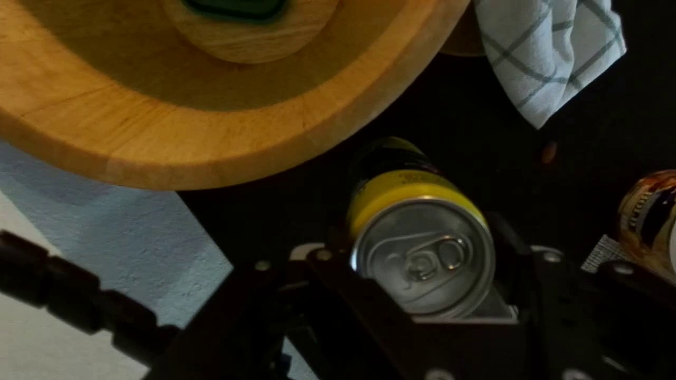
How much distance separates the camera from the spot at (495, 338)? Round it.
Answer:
Looks like 9 cm.
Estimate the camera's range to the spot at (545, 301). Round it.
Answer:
9 cm from the camera.
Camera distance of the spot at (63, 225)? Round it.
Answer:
The depth is 27 cm.
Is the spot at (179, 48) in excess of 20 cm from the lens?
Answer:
yes
